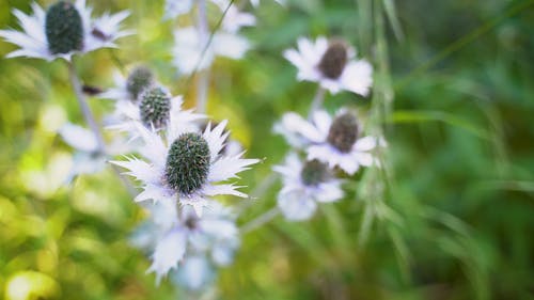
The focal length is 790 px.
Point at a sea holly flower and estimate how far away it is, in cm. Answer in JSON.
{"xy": [186, 164], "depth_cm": 35.1}
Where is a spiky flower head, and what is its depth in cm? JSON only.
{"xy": [331, 65], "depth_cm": 43.8}
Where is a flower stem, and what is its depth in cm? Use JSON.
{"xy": [93, 122], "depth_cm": 41.1}
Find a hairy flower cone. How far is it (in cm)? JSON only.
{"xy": [187, 163], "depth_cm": 35.0}
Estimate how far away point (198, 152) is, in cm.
35.2
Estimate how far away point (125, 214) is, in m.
0.57
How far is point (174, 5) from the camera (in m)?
0.40
